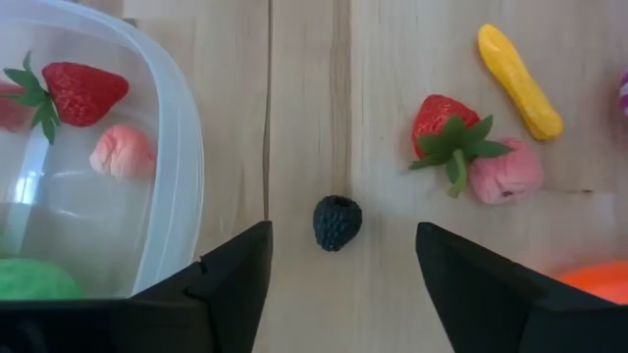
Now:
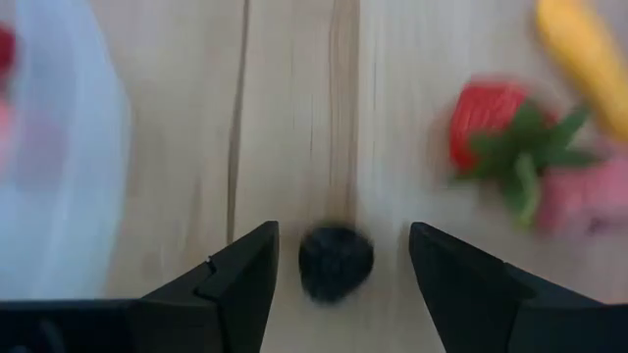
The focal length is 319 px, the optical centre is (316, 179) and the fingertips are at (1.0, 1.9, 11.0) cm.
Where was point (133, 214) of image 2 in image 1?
[202, 194]
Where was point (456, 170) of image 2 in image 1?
[417, 160]
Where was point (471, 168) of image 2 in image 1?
[424, 160]
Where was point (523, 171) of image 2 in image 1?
[457, 161]
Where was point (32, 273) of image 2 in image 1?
[142, 236]
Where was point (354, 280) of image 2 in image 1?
[350, 234]
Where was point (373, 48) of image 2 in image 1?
[361, 72]
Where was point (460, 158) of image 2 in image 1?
[418, 153]
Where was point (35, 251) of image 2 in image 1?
[143, 222]
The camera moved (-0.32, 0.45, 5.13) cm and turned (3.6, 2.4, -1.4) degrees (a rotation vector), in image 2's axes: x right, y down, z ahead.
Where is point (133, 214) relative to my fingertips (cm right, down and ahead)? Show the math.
In image 1: (202, 194)
Lens distortion: small
With the camera's turn undone = (202, 194) rotated by (-3.6, -2.4, 1.4) degrees = (186, 212)
Disparity in x = 186 - 133 = 53 px
Pixels from centre = 186 - 316 = -130 px
Depth = (focal length × move right - pixels from centre × move ahead) / disparity = (319 × (-0.32) - (-130) × 5.13) / 53 = (-102.08 - (-666.9)) / 53 = 564.82 / 53 = 10.7 cm
Right of the camera = (x - centre x) × depth / focal length = (133 - 316) × 10.7 / 319 = -6.1 cm
Down from the camera = (y - centre y) × depth / focal length = (214 - 179) × 10.7 / 319 = 1.2 cm
Offset = (right, down, depth) - fingertips = (-6.1, 1.2, 10.7) - (1.0, 1.9, 11.0) = (-7.1, -0.7, -0.3) cm
If I closed now, would that point be between the fingertips? no
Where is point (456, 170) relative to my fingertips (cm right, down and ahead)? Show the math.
In image 1: (417, 160)
Lens distortion: small
With the camera's turn undone = (417, 160) rotated by (-3.6, -2.4, 1.4) degrees = (403, 182)
Disparity in x = 403 - 456 = -53 px
Pixels from centre = 403 - 316 = 87 px
Depth = (focal length × move right - pixels from centre × move ahead) / disparity = (319 × (-0.32) - 87 × 5.13) / (-53) = (-102.08 - 446.31) / (-53) = -548.39 / (-53) = 10.3 cm
Right of the camera = (x - centre x) × depth / focal length = (456 - 316) × 10.3 / 319 = 4.5 cm
Down from the camera = (y - centre y) × depth / focal length = (170 - 179) × 10.3 / 319 = -0.3 cm
Offset = (right, down, depth) - fingertips = (4.5, -0.3, 10.3) - (1.0, 1.9, 11.0) = (3.5, -2.2, -0.7) cm
If I closed now, would that point be between the fingertips? no
